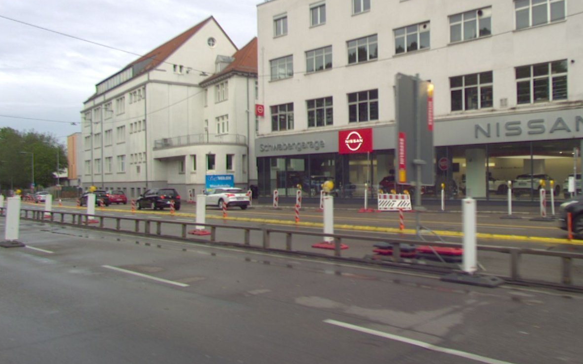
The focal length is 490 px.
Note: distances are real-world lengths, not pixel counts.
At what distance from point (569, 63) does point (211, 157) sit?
34028 millimetres

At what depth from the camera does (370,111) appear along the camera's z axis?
38.9 m

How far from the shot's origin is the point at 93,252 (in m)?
12.1

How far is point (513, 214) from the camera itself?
24.7 m

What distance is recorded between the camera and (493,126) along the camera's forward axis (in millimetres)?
27728

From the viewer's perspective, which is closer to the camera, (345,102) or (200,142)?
(345,102)

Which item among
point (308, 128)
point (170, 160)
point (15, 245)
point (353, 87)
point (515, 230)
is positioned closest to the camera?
point (15, 245)

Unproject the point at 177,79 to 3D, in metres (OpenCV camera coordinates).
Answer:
(-13.30, -11.80, 59.81)

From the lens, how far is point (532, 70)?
2915 cm

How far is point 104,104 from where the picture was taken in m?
73.5

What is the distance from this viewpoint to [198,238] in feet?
51.2

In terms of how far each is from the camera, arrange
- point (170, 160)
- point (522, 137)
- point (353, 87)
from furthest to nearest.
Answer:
point (170, 160), point (353, 87), point (522, 137)

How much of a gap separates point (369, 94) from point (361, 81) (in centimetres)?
360

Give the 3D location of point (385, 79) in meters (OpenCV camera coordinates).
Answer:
(6.52, -6.93, 33.47)

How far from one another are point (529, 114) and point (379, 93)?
10.7 meters

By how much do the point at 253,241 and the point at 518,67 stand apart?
20558 mm

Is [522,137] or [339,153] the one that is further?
[339,153]

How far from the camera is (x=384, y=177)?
3899 centimetres

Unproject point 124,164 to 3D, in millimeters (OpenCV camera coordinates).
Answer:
(-21498, -2292, 66749)

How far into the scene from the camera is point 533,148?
26285 millimetres

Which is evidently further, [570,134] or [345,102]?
[345,102]

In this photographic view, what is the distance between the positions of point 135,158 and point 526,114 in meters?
49.0

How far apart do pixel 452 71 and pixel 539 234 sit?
60.8ft
